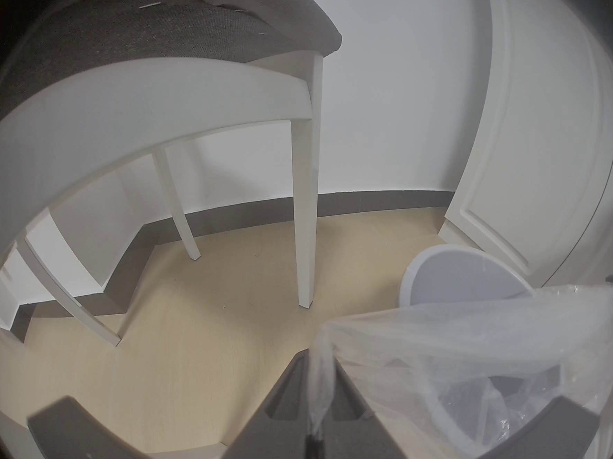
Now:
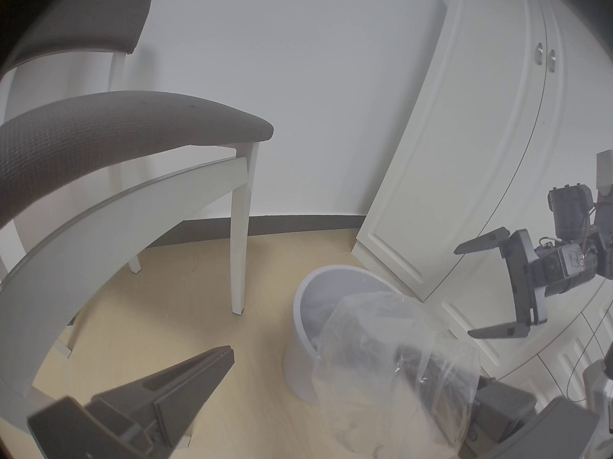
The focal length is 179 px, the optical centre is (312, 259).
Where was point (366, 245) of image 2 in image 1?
[457, 225]
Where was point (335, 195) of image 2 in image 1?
[415, 165]
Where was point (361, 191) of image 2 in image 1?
[444, 160]
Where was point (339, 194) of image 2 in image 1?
[419, 165]
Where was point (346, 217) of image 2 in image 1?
[428, 192]
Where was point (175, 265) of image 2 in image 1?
[237, 251]
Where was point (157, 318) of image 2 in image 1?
[213, 308]
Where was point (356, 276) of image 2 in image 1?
[473, 262]
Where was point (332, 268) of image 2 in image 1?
[444, 248]
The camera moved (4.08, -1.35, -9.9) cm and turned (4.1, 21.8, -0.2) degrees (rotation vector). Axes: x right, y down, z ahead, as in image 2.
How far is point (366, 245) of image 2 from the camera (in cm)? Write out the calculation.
Same point in image 1: (457, 225)
Lens distortion: too large to triangulate
Estimated depth ≈ 76.4 cm
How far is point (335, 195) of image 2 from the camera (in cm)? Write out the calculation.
Same point in image 1: (415, 165)
Lens distortion: too large to triangulate
Estimated depth ≈ 85.3 cm
